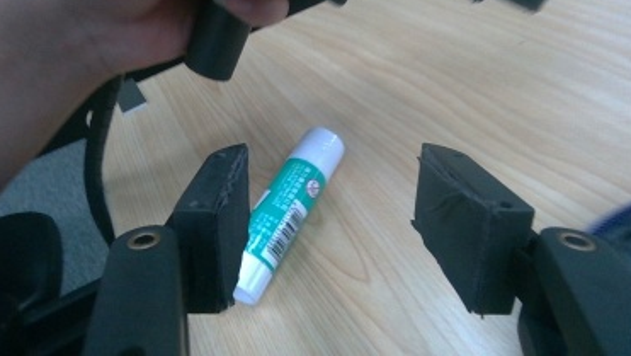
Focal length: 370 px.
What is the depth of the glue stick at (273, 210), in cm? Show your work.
Real span ~ 2.3 cm
Endpoints: (258, 201), (299, 225)
Span in pixels = sqrt((299 - 258)**2 + (225 - 201)**2) = 48 px
Distance = focal length * real span / span in pixels = 370 * 2.3 / 48 = 17.7 cm
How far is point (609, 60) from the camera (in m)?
0.24
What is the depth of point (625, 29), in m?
0.26
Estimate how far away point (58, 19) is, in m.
0.14
